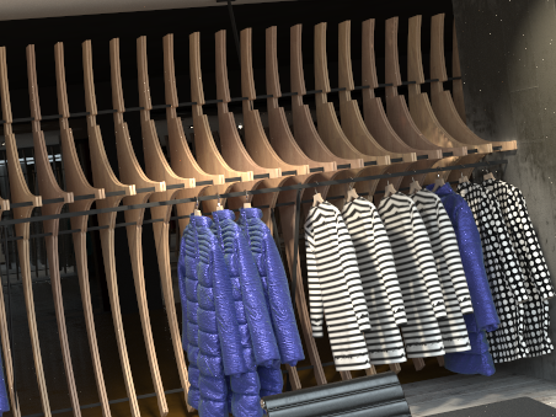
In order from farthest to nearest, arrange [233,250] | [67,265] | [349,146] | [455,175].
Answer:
[67,265] → [455,175] → [349,146] → [233,250]

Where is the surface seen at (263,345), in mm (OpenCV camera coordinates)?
(-83, 768, 6175)

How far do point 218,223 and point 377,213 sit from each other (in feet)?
3.13

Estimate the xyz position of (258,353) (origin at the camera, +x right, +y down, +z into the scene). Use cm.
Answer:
(-11, 82, 618)

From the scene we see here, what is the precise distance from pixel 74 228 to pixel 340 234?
175 cm

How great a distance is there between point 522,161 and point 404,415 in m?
4.00

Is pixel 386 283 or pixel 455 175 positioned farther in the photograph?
pixel 455 175

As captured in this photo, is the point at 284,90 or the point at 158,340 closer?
the point at 158,340

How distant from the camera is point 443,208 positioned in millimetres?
6774

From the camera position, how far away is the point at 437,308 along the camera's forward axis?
656cm

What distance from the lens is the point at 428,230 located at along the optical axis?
6932 mm

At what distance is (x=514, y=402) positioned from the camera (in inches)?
116

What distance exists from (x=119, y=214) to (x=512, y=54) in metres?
7.38

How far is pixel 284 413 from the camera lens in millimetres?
3314

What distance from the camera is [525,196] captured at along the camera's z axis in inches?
283

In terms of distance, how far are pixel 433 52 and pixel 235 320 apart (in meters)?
2.77

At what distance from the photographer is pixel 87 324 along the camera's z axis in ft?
22.7

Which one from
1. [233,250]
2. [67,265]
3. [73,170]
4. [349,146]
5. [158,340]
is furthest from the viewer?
[67,265]

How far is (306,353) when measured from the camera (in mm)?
9245

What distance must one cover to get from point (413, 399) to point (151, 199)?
212 cm

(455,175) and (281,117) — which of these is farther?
(455,175)

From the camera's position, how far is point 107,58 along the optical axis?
11139 mm

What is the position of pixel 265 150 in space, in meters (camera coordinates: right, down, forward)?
(-0.09, -0.38, 7.22)
